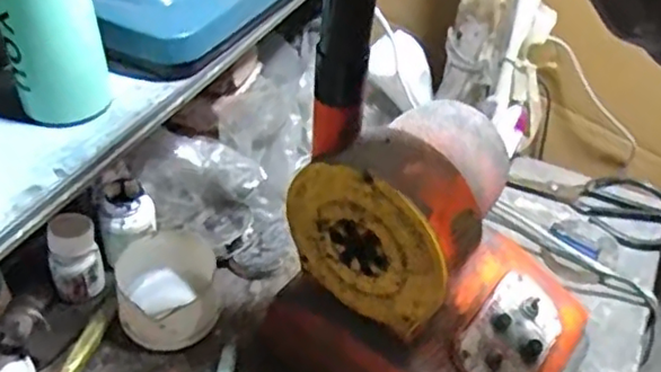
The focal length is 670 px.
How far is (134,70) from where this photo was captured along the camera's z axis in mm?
547

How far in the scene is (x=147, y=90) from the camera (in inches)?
21.45

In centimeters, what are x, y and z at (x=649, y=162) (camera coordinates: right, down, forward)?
(38.1, -2.8, 80.0)

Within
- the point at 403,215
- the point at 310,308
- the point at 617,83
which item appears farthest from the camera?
the point at 617,83

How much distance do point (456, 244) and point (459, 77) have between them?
1.118 feet

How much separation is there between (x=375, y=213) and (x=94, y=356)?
292 mm

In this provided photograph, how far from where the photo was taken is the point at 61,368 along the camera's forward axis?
1.820 feet

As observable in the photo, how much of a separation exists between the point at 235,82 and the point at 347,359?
0.980ft

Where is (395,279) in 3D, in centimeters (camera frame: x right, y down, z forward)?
(4.4, 6.4, 45.8)

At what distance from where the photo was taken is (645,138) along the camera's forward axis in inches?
30.76

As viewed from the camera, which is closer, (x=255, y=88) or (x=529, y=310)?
(x=529, y=310)

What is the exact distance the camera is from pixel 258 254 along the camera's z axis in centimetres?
65.6

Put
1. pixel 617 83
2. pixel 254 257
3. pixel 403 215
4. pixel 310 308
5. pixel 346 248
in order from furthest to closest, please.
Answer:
pixel 617 83 > pixel 254 257 > pixel 310 308 > pixel 346 248 > pixel 403 215

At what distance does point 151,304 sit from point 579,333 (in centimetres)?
38.9

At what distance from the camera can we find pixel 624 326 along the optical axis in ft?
2.083

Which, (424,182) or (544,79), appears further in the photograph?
(544,79)

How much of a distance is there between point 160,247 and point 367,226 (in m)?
0.243

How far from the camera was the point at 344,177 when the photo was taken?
444 mm

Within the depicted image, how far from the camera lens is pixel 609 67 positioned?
0.741 meters

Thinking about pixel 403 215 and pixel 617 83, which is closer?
pixel 403 215

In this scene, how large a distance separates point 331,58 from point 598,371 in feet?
1.255

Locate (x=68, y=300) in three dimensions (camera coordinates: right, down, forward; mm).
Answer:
(-238, 104, 606)

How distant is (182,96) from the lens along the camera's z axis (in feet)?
1.811
